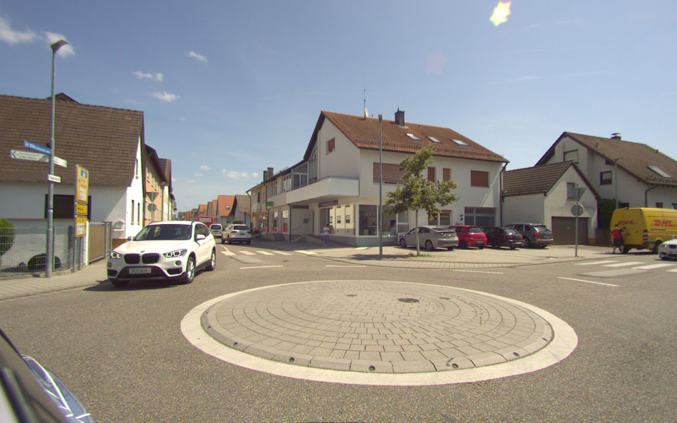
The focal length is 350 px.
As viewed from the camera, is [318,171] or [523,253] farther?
[318,171]

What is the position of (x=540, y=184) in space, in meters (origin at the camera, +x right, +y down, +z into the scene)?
(15.67, -1.92, 26.68)

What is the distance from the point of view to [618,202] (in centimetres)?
2621

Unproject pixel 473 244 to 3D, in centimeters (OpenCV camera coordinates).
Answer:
(872, 205, 2185)

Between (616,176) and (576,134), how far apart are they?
5861mm

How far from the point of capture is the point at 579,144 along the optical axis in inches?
1253

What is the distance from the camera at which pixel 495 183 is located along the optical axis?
28.7 meters

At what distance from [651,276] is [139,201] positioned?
1003 inches

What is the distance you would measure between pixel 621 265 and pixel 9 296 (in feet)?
62.6

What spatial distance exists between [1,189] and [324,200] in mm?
18863

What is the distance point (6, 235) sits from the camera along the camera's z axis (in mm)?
10655

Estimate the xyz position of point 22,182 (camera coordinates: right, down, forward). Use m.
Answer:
(-13.91, -1.19, 15.71)

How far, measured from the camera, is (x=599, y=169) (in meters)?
30.9

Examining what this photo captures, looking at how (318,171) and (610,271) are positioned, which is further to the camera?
(318,171)

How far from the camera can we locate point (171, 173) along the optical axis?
55663 mm

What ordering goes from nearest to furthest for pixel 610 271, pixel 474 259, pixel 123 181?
1. pixel 610 271
2. pixel 474 259
3. pixel 123 181

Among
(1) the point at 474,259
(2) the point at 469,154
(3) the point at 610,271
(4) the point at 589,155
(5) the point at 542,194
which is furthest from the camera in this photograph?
(4) the point at 589,155

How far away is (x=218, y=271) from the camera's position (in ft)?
37.4

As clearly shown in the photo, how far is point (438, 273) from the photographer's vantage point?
11291mm

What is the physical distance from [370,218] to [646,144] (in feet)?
102

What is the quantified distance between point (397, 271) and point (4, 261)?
43.5ft

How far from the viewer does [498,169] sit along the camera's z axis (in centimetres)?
2886
